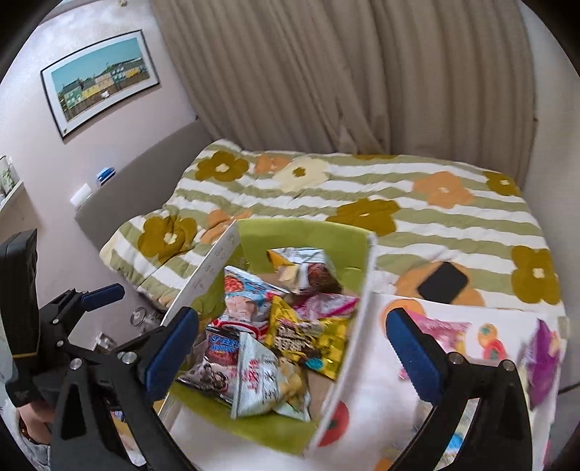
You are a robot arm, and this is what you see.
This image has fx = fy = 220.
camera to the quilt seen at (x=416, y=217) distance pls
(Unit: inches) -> 28.2 inches.
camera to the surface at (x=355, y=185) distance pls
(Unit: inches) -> 37.3 inches.
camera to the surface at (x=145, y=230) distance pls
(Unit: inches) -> 33.3 inches.
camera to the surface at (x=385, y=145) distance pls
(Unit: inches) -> 43.8 inches.
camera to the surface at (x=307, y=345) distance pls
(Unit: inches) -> 11.2 inches.
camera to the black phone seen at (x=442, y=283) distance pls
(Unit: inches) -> 21.0 inches.
